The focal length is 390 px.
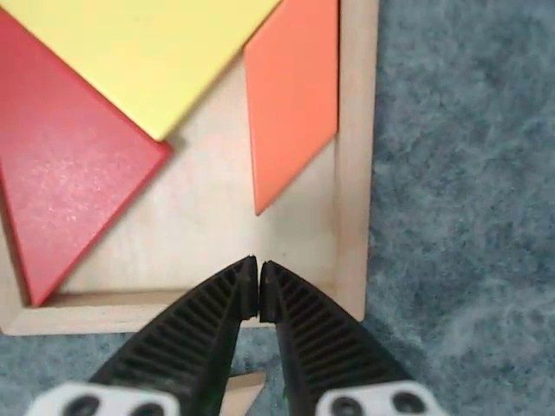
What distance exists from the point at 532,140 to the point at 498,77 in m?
0.024

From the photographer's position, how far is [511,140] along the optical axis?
12.4cm

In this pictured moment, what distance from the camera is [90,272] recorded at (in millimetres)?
130

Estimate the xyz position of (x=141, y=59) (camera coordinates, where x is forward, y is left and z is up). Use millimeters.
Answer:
(105, 39, 40)

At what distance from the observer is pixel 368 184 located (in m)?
0.119

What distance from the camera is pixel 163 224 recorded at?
12.6 centimetres

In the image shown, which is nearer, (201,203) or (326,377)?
(326,377)

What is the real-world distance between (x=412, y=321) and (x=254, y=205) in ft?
0.234

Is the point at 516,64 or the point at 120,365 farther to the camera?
the point at 516,64

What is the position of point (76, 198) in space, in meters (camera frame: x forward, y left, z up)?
(0.117, 0.062, 0.003)

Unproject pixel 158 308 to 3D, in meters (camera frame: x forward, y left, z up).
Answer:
(0.127, 0.041, -0.032)

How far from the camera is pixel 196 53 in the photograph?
0.344ft

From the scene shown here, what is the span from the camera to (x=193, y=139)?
0.390ft

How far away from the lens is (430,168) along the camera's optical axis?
126 millimetres

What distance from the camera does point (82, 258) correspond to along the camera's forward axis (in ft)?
0.412

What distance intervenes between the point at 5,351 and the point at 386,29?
16.8 cm

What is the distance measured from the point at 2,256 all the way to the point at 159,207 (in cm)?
5.0

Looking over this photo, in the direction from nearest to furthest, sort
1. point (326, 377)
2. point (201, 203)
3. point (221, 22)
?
point (326, 377) < point (221, 22) < point (201, 203)

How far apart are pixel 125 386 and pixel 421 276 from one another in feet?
0.325

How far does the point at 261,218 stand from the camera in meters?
0.127

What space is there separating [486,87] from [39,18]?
0.128 meters

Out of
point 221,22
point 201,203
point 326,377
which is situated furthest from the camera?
point 201,203

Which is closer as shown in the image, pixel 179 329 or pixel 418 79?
pixel 179 329
